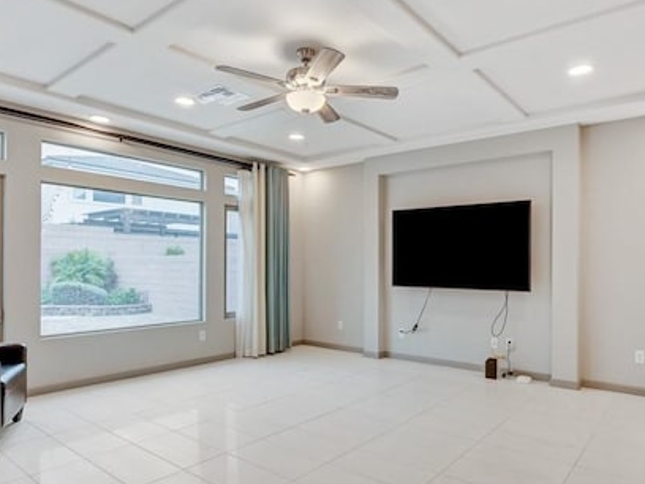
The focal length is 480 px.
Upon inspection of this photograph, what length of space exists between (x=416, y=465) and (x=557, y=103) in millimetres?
3365

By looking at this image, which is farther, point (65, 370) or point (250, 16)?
point (65, 370)

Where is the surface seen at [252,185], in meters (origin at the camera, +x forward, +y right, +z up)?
(6.51, -0.93, 0.73)

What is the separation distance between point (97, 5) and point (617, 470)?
4.14 m

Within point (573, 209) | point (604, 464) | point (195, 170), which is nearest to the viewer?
point (604, 464)

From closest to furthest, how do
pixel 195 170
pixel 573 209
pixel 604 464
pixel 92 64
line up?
pixel 604 464 → pixel 92 64 → pixel 573 209 → pixel 195 170

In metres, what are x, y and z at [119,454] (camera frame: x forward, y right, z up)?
(3.15, -1.35, -1.42)

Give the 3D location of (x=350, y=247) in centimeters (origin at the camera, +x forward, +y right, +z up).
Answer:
(683, 41, -10)

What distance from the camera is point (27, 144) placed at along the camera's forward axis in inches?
184

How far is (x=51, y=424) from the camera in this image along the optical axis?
3.75 m

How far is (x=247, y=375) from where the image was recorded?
5.40 meters

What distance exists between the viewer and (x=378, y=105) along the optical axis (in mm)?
4402

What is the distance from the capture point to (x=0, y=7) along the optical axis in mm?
2946

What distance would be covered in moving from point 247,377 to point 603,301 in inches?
152

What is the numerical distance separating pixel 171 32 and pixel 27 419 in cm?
318

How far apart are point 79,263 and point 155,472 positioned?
2.93 m

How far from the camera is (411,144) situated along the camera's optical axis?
5736 millimetres

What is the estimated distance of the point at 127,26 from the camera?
3135 mm

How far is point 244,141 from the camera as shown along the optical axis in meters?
5.84

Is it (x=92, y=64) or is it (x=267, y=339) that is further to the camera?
(x=267, y=339)

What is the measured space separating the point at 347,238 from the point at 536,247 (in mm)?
2674

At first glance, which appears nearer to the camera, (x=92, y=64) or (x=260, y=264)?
(x=92, y=64)

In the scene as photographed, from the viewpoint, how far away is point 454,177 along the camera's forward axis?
19.0ft
